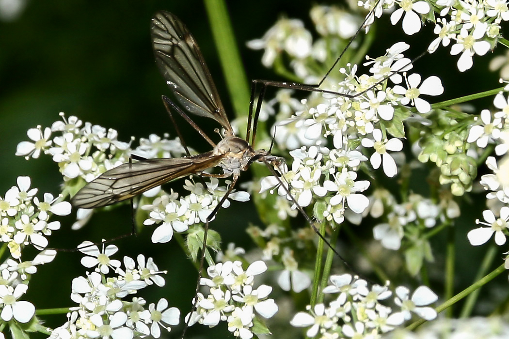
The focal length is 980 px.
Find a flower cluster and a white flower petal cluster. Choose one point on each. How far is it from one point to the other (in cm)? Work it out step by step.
Flower cluster: at (89, 149), depth ~ 10.7 cm
White flower petal cluster: at (186, 208), depth ~ 10.1 cm
Offset across the image ~ 1.3 cm
Depth offset = 10.7 - 10.1 = 0.6 cm
Straight-line distance = sqrt(offset across the image**2 + depth offset**2) = sqrt(1.3**2 + 0.6**2) = 1.4 cm
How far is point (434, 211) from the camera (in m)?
0.11
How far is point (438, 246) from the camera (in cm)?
13.6
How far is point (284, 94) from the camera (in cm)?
13.1
